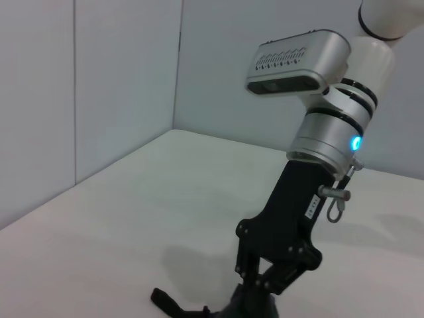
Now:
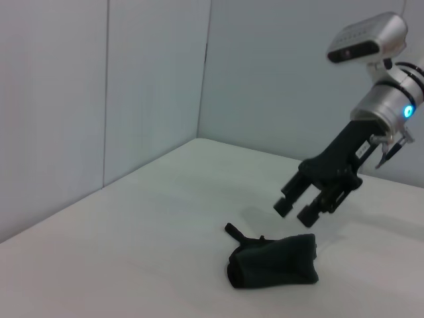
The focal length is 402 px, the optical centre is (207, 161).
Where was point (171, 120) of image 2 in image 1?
[144, 111]
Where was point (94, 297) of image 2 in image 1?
[68, 304]
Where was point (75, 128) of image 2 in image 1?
[42, 124]
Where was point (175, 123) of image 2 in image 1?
[149, 114]
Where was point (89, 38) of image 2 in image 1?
[53, 29]
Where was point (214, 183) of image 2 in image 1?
[191, 176]
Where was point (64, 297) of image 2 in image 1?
[36, 306]
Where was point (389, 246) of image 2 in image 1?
[367, 234]
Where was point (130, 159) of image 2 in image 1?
[102, 154]
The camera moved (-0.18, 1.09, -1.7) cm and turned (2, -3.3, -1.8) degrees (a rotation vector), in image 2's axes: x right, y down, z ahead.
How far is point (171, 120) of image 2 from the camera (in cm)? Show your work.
In image 1: (144, 111)
Lens distortion: small
Without the rotation = (144, 111) rotated by (-2, 3.3, 1.8) degrees = (169, 124)
Disparity in y = 124 - 120 = 4 px, too small to triangulate
Depth by eye: about 85.1 cm
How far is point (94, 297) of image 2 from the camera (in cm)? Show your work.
In image 1: (68, 304)
Lens distortion: small
Without the rotation = (68, 304) rotated by (-2, 3.3, 1.8) degrees = (87, 313)
Disparity in y = 313 - 297 = 16 px
Pixels from centre = 313 - 161 = 152 px
Depth = (focal length * move down - pixels from centre * move ahead) / disparity = (402 * 1.09 - 152 * (-1.7)) / 16 = (438.18 - (-258.4)) / 16 = 696.58 / 16 = 43.5 cm
